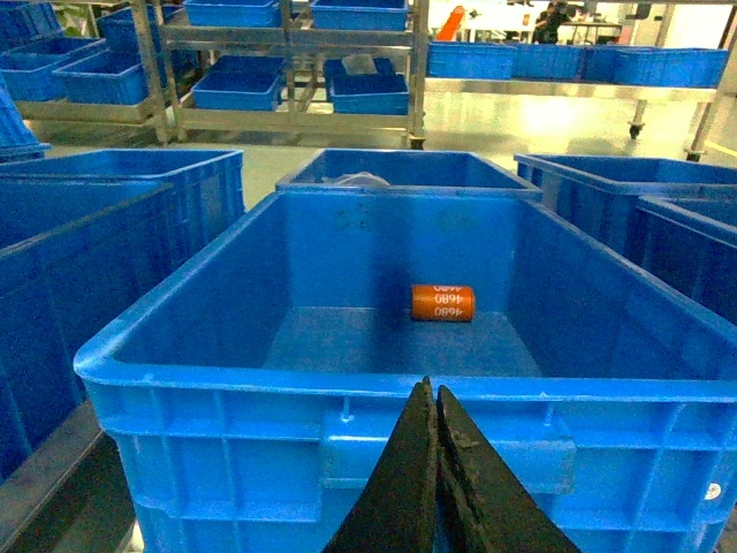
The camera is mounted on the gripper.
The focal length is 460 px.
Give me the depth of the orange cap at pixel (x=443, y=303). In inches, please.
roughly 22.9 inches
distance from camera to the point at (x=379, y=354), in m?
roughly 0.535 meters
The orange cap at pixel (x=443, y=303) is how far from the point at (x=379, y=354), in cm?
roughly 10.9 centimeters
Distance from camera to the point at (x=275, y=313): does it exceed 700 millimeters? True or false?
false
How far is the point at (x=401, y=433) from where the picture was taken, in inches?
roughly 3.2 inches
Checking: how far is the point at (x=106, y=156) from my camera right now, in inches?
roughly 39.7 inches
